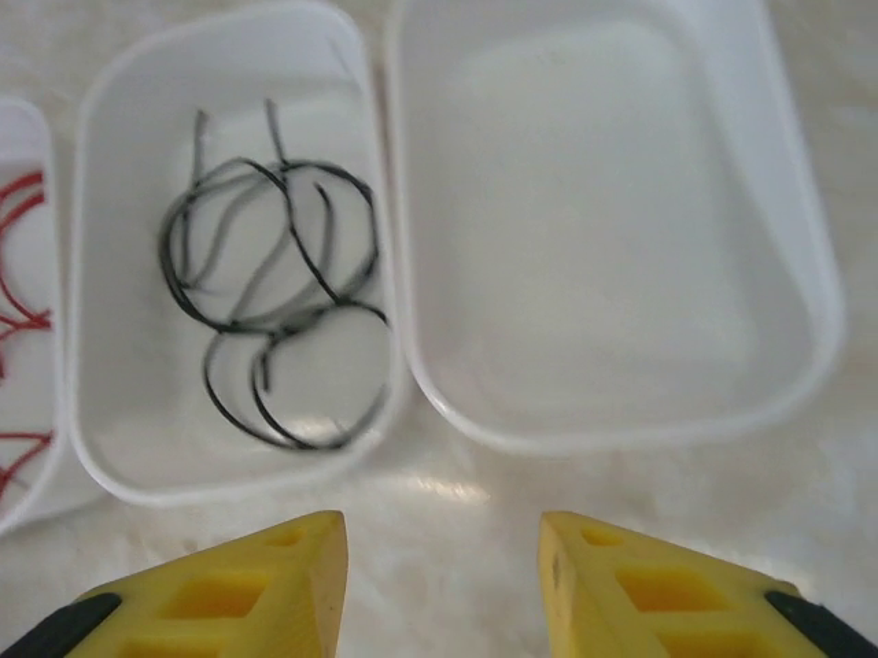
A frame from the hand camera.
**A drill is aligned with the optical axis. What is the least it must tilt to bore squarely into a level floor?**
18°

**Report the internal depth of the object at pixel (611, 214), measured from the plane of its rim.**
62 mm

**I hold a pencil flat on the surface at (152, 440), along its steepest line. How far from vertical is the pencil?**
4°

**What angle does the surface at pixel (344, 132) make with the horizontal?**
5°

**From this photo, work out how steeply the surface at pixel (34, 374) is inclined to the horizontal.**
0°

